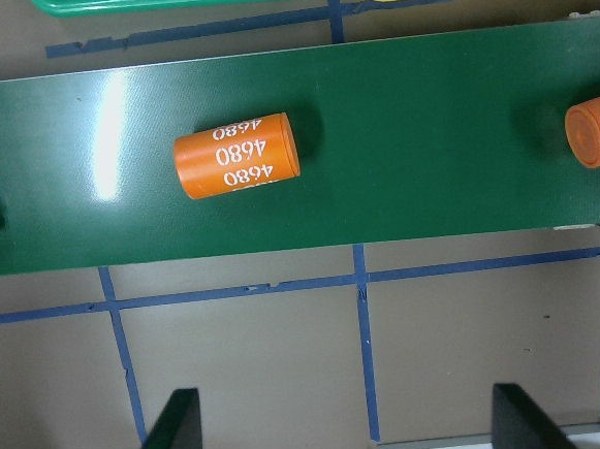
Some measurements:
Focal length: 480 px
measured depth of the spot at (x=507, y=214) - 36.3 cm
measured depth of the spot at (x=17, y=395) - 51.0 cm
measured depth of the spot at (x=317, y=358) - 48.4 cm
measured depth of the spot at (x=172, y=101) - 35.4 cm
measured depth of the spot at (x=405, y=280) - 45.8 cm
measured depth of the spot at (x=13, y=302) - 48.1 cm
